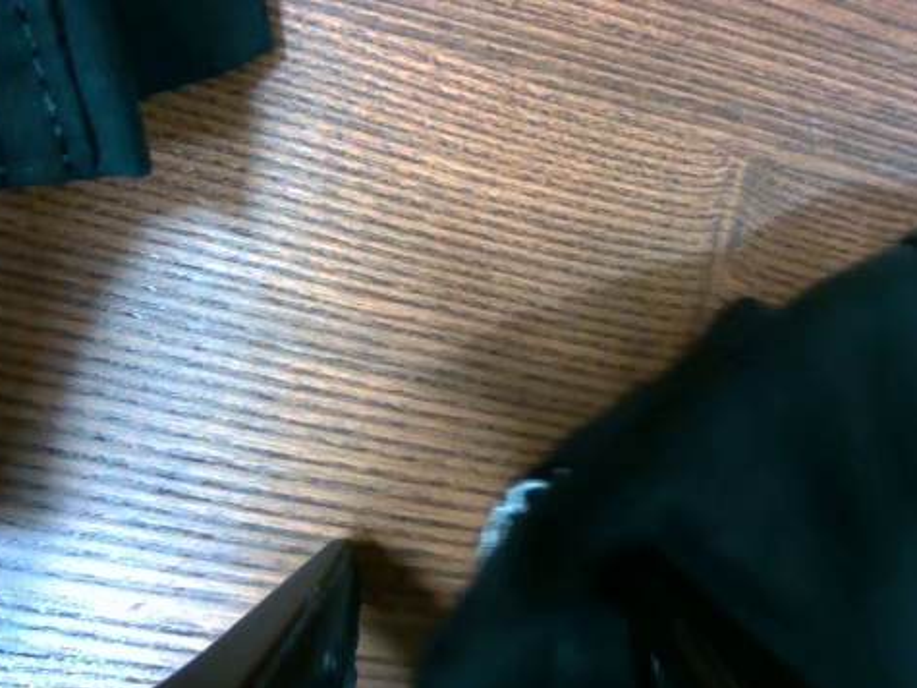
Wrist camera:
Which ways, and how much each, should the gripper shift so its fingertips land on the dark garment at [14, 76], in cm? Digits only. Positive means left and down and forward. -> (4.9, -6.9, -0.1)
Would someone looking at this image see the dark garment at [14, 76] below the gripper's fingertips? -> no
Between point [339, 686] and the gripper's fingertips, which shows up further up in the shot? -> the gripper's fingertips
